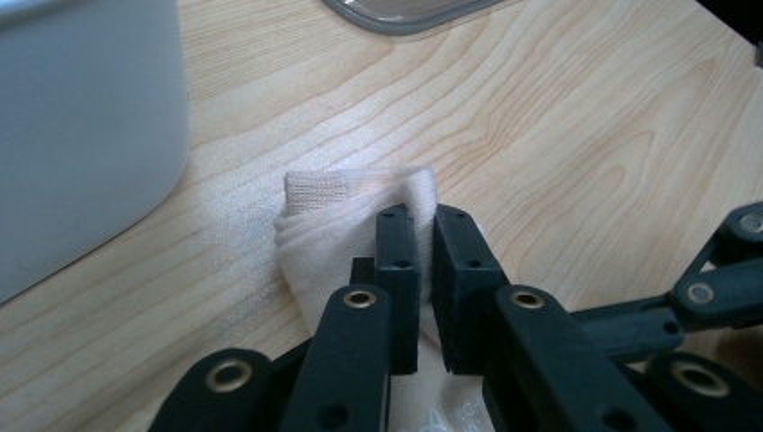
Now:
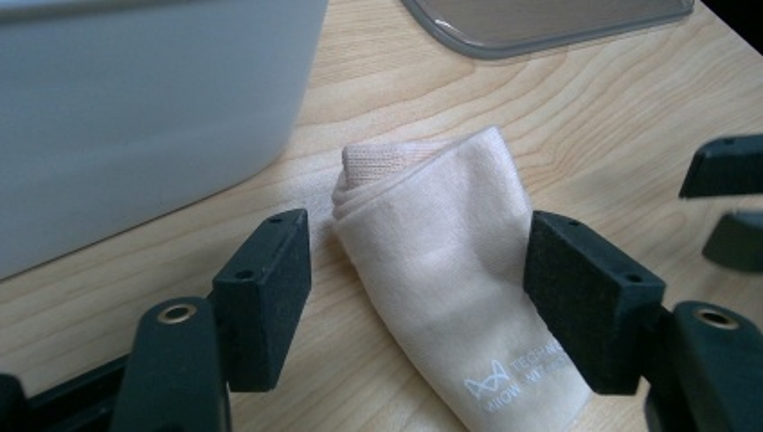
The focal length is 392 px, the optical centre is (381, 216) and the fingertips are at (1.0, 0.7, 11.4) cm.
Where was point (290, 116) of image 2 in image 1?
[177, 140]
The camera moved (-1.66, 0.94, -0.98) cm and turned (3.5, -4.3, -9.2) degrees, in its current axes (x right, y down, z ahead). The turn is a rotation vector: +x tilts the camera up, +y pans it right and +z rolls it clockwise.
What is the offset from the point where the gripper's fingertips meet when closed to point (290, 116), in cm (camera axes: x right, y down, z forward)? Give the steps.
Match in image 1: (177, 140)
Lens distortion: small
Without the rotation = (177, 140) rotated by (-3.5, 4.3, 9.2) degrees = (227, 139)
Disparity in x = 227 − 290 = -63 px
Pixels from centre = 227 − 381 = -154 px
Depth = (focal length × move right − pixels from centre × move ahead) / disparity = (392 × (-1.66) − (-154) × (-0.98)) / (-63) = (-650.72 − 150.92) / (-63) = -801.64 / (-63) = 12.7 cm
Right of the camera = (x − centre x) × depth / focal length = (290 − 381) × 12.7 / 392 = -2.9 cm
Down from the camera = (y − centre y) × depth / focal length = (116 − 216) × 12.7 / 392 = -3.2 cm
Offset = (right, down, depth) − fingertips = (-2.9, -3.2, 12.7) − (1.0, 0.7, 11.4) = (-3.9, -3.9, 1.3) cm
Is that point where the fingertips would close? no
